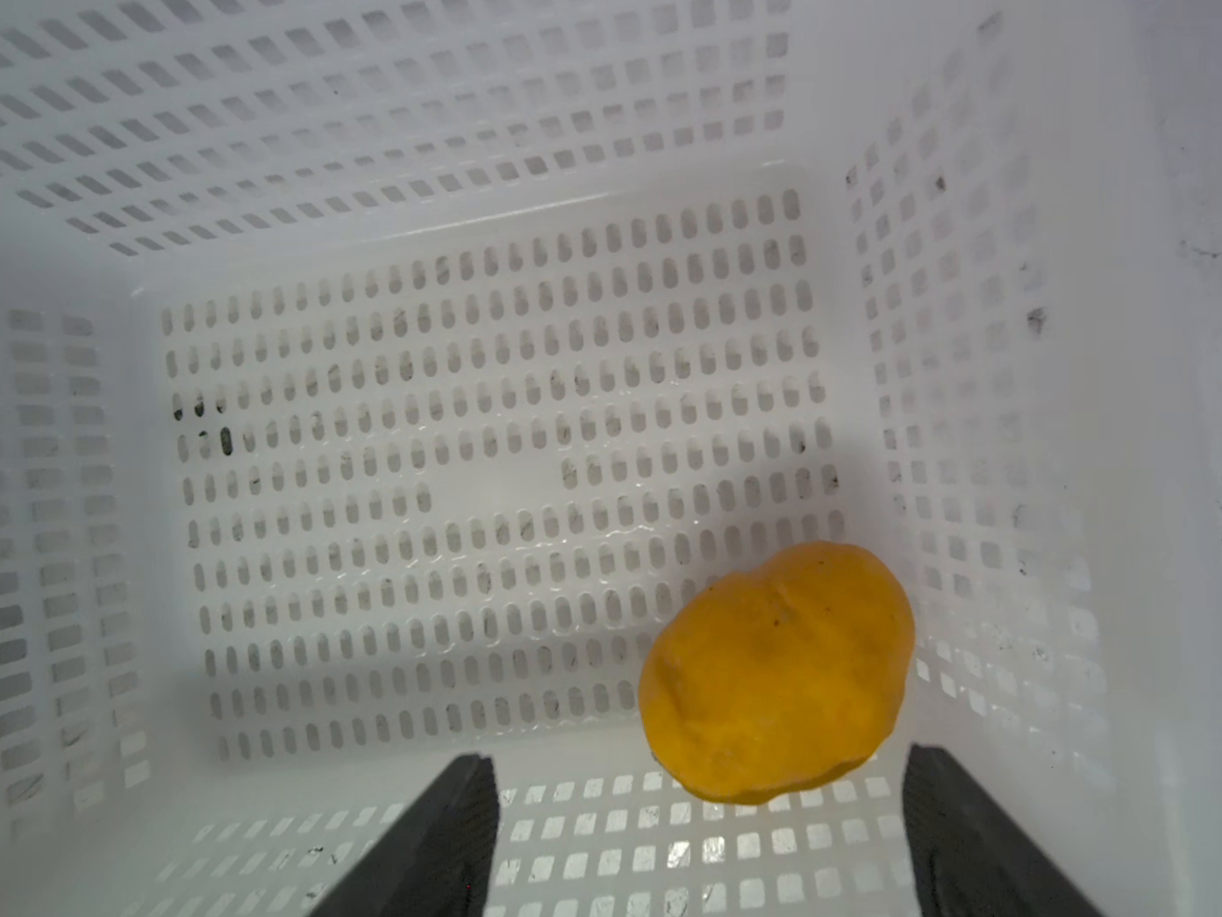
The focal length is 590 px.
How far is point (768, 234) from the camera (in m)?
0.220
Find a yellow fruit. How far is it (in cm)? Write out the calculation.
Location: (772, 674)
Opposite edges: (647, 737), (913, 617)
Size in the image = √((913 − 647)² + (737 − 617)²) = 292 px
Actual size ≈ 8.3 cm
Distance = focal length × actual size ÷ size in the image = 590 × 8.3 ÷ 292 = 16.8 cm
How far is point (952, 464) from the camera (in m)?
0.173
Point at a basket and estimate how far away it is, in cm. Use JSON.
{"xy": [433, 287], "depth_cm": 22.8}
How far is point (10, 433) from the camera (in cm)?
20.0
